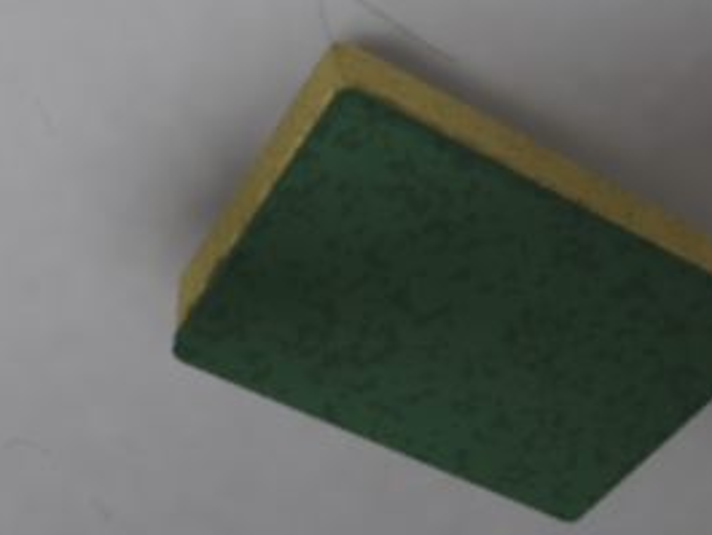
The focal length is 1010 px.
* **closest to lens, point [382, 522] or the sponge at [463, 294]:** The sponge at [463, 294].
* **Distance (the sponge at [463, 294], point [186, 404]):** 7.9 cm.
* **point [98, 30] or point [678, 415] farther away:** Point [678, 415].
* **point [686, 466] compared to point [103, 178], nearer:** Point [103, 178].
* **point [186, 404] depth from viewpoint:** 23.3 cm.
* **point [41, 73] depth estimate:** 18.1 cm.
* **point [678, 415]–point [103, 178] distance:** 12.3 cm.
